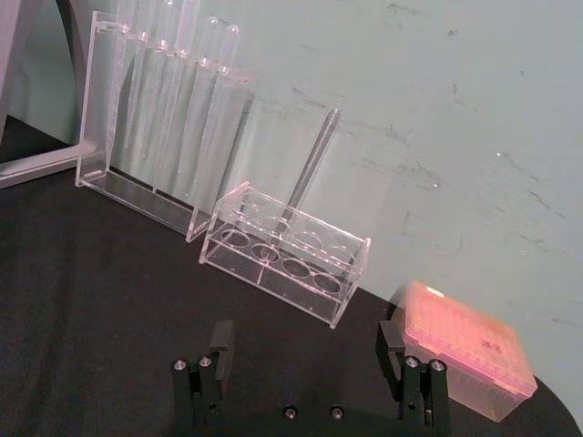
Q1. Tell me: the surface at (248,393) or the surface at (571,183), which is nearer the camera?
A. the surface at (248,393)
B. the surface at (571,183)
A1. A. the surface at (248,393)

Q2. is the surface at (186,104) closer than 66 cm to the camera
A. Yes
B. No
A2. A. Yes

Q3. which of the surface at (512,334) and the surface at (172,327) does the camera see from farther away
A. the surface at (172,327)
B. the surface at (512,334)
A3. B. the surface at (512,334)

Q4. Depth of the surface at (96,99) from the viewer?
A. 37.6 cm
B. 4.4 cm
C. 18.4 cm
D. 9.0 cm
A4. A. 37.6 cm

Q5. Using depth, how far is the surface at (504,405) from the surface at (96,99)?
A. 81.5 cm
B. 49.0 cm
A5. B. 49.0 cm

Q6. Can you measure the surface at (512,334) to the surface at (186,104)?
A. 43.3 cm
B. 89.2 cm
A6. A. 43.3 cm

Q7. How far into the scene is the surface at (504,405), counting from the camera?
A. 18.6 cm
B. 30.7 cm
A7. B. 30.7 cm

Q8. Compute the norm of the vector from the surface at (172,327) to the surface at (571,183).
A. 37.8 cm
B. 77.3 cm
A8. A. 37.8 cm

